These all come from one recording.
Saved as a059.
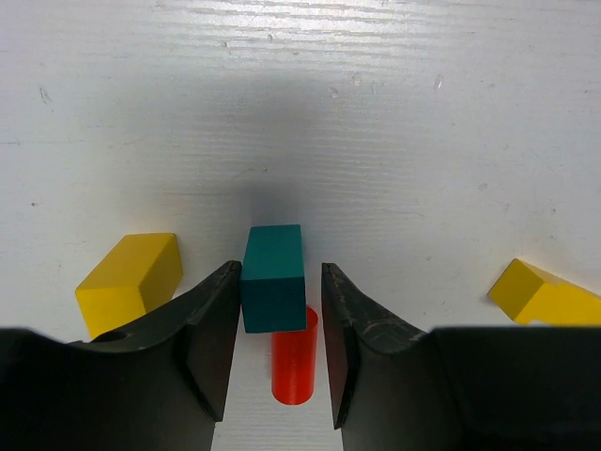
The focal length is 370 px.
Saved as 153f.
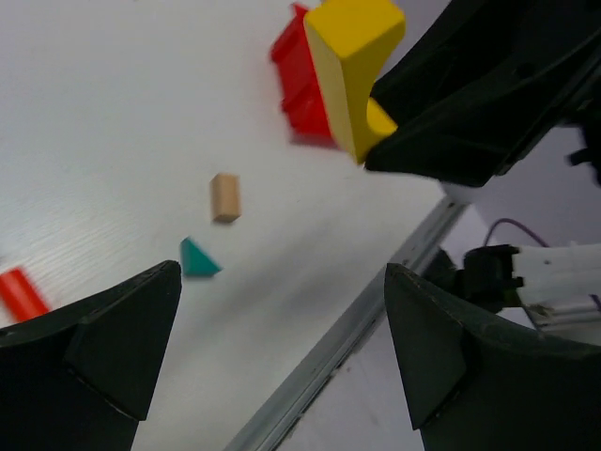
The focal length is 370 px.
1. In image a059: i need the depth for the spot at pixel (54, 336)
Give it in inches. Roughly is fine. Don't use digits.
Eight inches.
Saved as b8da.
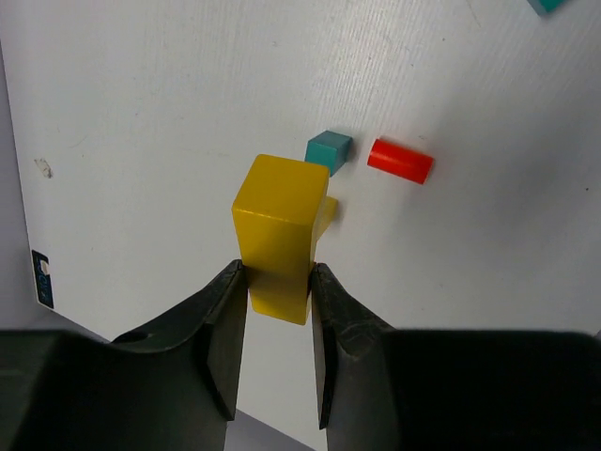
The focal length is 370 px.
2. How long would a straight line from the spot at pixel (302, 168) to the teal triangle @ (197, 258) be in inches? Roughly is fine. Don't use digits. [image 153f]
Nine inches.
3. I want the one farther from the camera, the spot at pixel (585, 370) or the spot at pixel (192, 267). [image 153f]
The spot at pixel (192, 267).
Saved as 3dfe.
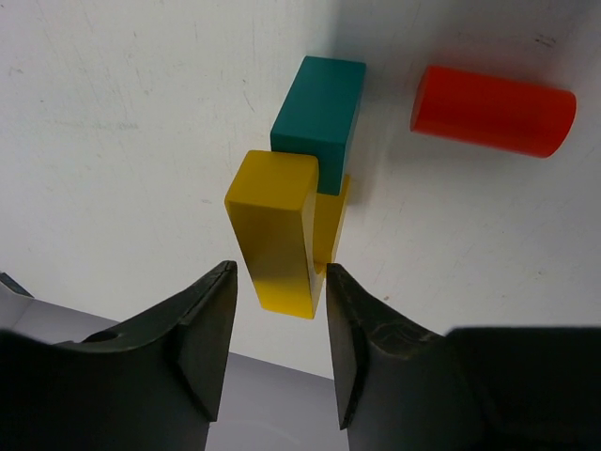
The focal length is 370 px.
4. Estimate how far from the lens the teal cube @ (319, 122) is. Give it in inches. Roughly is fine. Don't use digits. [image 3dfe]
Five inches.
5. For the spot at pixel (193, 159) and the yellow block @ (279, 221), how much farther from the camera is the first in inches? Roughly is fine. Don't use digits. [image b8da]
Twelve inches.
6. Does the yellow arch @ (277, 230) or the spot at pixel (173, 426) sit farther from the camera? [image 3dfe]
The yellow arch @ (277, 230).
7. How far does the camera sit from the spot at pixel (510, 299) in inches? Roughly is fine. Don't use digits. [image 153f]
Nineteen inches.
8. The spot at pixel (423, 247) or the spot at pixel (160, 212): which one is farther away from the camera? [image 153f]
The spot at pixel (423, 247).
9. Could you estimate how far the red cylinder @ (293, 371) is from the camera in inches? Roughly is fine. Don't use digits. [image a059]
Eight inches.
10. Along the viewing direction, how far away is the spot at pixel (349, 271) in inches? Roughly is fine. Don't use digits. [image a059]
Eight inches.
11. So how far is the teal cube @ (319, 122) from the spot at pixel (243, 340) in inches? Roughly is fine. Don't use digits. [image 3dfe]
Fifteen inches.
